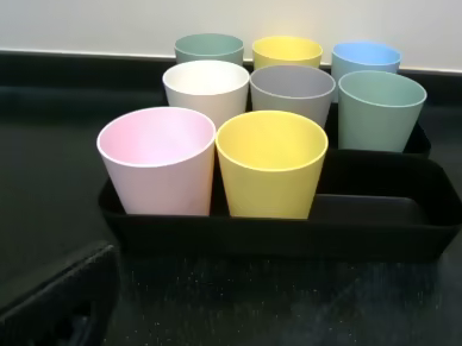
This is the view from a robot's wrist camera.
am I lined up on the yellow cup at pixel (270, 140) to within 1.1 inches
No.
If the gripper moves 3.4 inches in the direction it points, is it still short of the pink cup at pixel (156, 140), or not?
Yes.
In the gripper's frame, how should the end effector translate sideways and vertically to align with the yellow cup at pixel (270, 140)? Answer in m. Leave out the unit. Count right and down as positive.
-0.021, 0.048
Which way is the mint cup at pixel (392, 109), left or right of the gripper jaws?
right
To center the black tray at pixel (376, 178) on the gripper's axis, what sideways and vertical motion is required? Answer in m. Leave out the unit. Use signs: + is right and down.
0.067, 0.092
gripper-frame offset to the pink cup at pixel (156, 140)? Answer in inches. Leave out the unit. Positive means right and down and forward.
-4.2, 1.8, 7.3
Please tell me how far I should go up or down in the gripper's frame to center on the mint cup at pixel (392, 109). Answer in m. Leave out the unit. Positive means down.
0.034
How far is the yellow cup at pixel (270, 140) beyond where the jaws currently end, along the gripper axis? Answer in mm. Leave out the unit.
196
